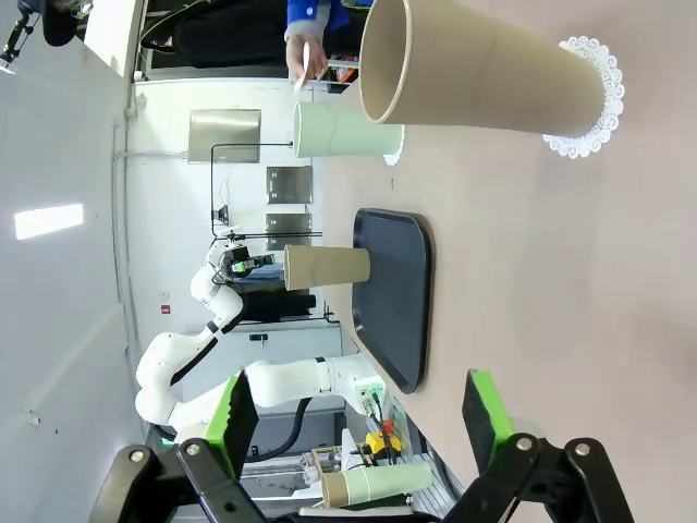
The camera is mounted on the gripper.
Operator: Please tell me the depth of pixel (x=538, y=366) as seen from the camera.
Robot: Close to 30.9 cm.
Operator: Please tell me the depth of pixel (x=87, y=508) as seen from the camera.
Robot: Close to 225.5 cm.
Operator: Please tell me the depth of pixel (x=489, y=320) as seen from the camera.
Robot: Close to 38.3 cm.
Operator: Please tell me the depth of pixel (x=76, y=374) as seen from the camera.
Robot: Close to 255.2 cm.
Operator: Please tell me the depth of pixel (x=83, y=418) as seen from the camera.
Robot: Close to 254.7 cm.
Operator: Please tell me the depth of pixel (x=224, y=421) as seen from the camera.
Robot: Close to 10.7 cm.
